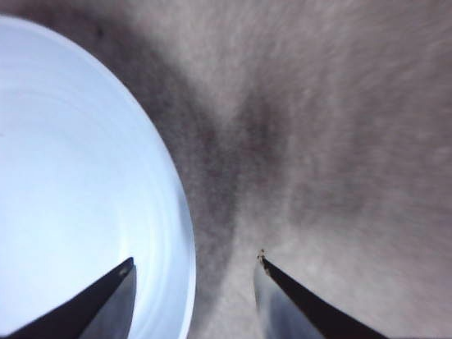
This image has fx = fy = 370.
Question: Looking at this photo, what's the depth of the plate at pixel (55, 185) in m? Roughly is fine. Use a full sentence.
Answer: From where the picture was taken, the plate is about 0.19 meters away.

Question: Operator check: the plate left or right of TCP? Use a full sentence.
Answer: The plate lies to the gripper's left.

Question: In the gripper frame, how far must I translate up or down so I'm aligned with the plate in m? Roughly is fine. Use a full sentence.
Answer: To line the gripper up with the plate in its own frame, it must move 0.01 meters up.

